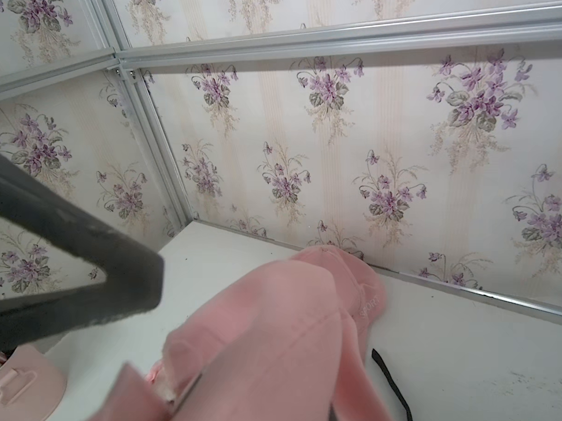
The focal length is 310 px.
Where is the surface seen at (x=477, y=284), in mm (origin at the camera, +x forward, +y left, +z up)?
(533, -344, -119)

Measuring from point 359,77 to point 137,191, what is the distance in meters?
0.564

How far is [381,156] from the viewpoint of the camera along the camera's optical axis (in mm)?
512

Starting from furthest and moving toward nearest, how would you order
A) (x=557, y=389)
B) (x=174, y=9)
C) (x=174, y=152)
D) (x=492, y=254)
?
(x=174, y=152) → (x=174, y=9) → (x=492, y=254) → (x=557, y=389)

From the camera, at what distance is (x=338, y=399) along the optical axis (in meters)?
0.089

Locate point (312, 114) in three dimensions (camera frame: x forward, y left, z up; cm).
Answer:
(53.5, -5.7, 15.7)

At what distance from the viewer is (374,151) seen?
0.514 meters

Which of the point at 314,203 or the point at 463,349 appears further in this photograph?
the point at 314,203

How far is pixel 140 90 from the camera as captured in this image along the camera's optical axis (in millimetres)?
683

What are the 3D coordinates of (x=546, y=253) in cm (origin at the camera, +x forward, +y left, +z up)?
(45.6, -40.3, -6.0)

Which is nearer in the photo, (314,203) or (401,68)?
(401,68)

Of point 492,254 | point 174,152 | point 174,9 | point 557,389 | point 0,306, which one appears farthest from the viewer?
point 174,152

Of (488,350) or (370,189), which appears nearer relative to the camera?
(488,350)

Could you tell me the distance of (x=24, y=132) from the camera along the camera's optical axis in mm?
557

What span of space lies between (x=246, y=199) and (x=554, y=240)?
1.841 ft

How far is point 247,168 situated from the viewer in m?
0.674

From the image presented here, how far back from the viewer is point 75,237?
0.089 m

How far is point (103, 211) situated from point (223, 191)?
0.852 feet

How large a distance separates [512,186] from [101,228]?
1.701 feet

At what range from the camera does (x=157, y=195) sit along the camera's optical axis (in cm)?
79.7

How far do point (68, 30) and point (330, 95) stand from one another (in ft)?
1.634

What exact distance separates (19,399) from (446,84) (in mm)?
708

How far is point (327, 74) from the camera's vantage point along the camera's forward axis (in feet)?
1.593
